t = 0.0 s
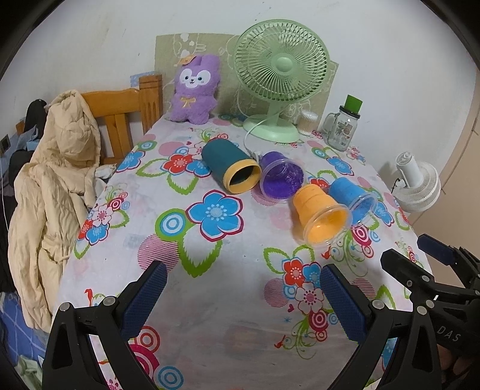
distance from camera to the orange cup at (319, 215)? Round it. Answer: around 0.22 m
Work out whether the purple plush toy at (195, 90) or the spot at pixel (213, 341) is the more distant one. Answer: the purple plush toy at (195, 90)
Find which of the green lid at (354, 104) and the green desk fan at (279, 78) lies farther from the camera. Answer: the green lid
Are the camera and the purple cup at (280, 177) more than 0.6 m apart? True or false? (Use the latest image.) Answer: false
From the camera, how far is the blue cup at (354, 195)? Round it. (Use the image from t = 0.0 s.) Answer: around 0.26 m
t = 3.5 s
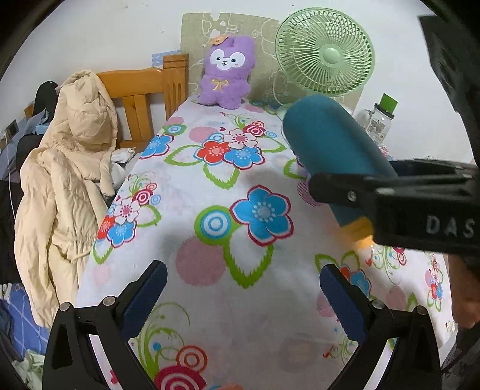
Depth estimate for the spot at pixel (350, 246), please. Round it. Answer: around 0.23 m
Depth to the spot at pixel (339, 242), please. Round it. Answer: around 0.24 m
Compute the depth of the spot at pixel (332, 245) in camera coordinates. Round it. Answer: around 0.23 m
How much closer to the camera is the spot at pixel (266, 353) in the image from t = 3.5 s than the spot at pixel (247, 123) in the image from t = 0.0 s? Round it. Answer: 0.36 m
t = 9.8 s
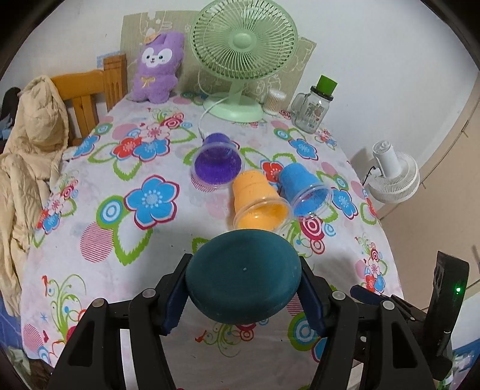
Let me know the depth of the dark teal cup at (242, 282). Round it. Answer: around 0.09 m
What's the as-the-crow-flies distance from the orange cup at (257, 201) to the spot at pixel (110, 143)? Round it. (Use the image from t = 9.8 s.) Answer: around 0.33 m
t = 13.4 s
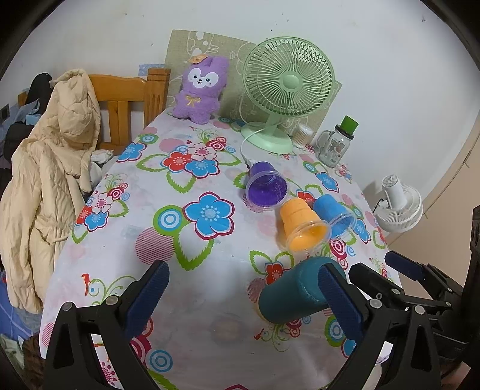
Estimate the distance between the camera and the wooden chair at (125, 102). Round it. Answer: around 0.47 m
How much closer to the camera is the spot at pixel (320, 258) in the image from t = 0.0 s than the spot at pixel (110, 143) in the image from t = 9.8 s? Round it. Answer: 0.05 m
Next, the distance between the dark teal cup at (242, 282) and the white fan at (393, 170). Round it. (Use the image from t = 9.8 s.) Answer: around 0.84 m
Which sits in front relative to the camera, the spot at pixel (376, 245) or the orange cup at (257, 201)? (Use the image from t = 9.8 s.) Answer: the orange cup at (257, 201)
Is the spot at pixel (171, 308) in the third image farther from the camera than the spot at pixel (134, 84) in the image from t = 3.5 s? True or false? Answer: false
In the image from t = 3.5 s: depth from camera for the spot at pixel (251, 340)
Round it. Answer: around 0.15 m
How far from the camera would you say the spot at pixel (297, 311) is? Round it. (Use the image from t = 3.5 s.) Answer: around 0.17 m
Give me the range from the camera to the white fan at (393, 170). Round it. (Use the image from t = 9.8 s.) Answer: around 0.58 m
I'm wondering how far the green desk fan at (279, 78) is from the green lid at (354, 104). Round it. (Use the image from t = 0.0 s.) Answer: around 0.28 m
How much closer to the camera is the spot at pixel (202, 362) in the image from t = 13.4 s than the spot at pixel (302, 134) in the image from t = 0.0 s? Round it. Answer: 0.40 m
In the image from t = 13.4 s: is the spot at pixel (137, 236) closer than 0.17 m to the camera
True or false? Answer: false
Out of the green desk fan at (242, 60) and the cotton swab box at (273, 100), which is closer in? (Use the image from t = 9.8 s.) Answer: the green desk fan
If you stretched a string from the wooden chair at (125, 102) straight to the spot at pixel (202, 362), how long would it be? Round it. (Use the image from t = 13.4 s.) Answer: around 0.73 m
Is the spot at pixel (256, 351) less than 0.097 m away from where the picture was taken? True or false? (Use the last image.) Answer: false
